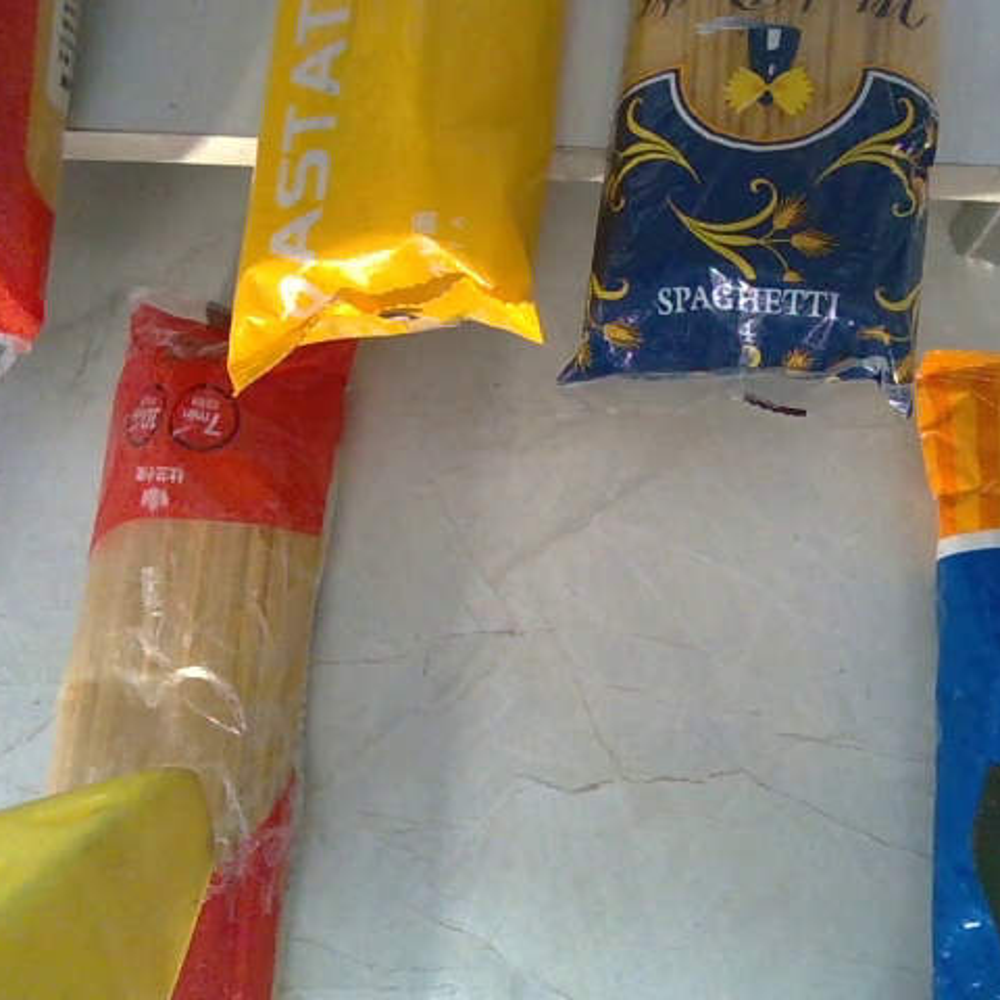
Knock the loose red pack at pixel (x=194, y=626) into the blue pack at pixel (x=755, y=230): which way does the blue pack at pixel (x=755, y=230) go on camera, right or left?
right

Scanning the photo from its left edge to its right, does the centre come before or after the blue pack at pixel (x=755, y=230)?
before

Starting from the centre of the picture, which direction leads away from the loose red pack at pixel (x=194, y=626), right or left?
right

